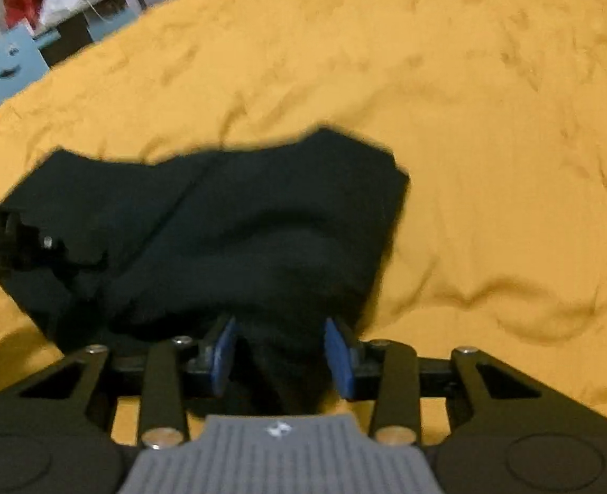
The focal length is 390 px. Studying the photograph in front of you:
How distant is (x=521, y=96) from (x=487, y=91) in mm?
34

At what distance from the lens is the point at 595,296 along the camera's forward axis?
0.160 meters

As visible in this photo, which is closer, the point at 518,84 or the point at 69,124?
the point at 518,84

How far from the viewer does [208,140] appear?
1.248 ft

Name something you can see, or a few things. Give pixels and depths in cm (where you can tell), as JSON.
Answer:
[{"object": "pants", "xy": [264, 223]}, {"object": "cluttered desk", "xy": [63, 1], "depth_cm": 177.6}, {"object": "bedspread", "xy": [523, 112], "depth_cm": 29.5}]

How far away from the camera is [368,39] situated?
512mm

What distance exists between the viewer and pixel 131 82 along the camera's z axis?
0.651 m

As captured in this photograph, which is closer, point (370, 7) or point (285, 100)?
point (285, 100)

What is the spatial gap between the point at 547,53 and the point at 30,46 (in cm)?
220.8

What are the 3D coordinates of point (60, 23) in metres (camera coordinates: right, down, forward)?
(-1.461, -1.352, 1.802)

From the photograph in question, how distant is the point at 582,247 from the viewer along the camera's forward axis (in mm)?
184

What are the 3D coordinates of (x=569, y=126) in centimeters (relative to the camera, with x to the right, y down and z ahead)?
(22.7, -9.8, 27.0)

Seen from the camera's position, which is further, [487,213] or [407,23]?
[407,23]

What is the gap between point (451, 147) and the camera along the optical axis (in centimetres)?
27.4

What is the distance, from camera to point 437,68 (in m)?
0.385

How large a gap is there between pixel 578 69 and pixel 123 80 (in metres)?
0.765

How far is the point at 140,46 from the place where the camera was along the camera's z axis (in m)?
0.839

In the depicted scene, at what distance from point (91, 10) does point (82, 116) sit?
6.016ft
